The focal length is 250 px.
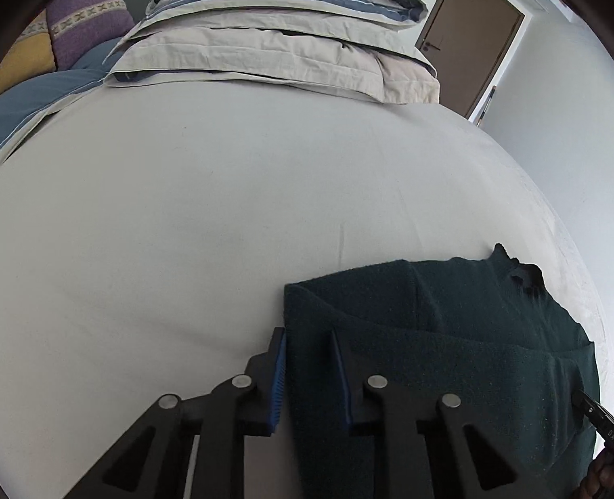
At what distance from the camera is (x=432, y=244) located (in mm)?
202

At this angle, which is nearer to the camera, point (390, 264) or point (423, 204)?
point (390, 264)

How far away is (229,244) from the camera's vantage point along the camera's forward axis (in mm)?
146

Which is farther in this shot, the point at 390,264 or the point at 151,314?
the point at 390,264

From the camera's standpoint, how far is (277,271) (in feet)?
0.470

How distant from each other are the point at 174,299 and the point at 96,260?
0.065 m

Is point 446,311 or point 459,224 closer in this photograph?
point 446,311

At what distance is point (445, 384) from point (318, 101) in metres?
0.423

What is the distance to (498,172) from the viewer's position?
49.0cm

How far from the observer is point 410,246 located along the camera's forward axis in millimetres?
190

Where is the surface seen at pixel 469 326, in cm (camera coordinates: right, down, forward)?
(11.4, 5.1, 14.0)

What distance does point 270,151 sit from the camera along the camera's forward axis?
0.225m

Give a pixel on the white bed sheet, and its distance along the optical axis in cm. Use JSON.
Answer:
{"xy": [186, 213], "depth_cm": 15.3}

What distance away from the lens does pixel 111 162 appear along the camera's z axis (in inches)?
6.63

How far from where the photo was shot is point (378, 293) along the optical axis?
0.138 metres

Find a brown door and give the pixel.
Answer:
[468, 44]

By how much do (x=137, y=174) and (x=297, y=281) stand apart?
0.529 feet

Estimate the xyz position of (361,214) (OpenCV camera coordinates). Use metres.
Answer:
(0.044, -0.028, 0.197)

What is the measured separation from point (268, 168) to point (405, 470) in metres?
0.214
